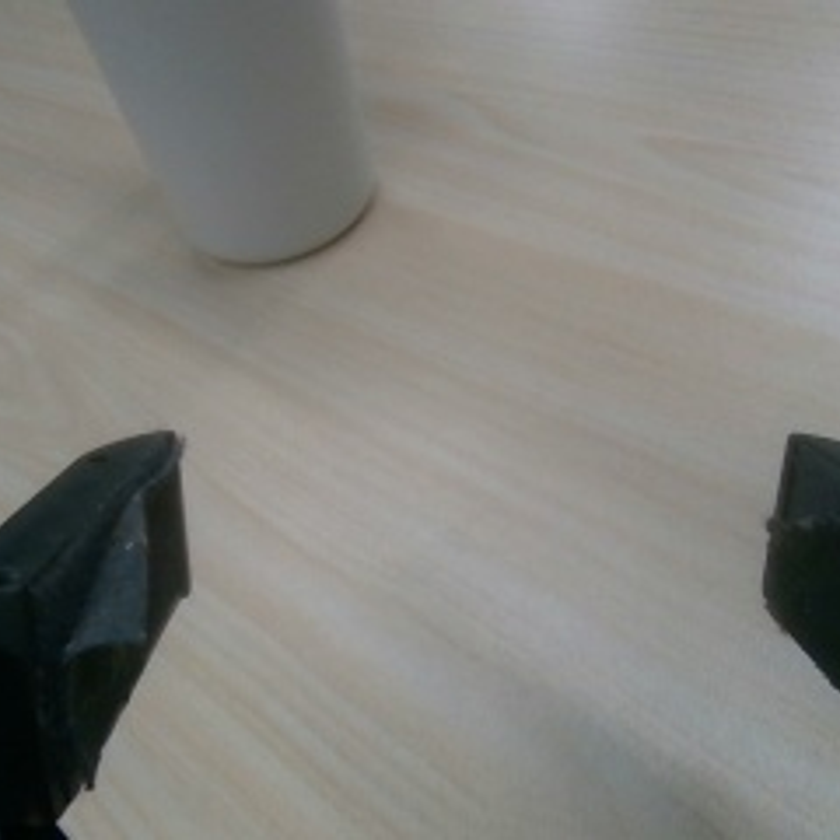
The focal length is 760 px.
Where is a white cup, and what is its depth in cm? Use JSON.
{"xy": [222, 68], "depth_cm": 20.2}
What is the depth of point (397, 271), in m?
0.237
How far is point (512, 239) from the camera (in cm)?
23.7
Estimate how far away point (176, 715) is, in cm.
15.8
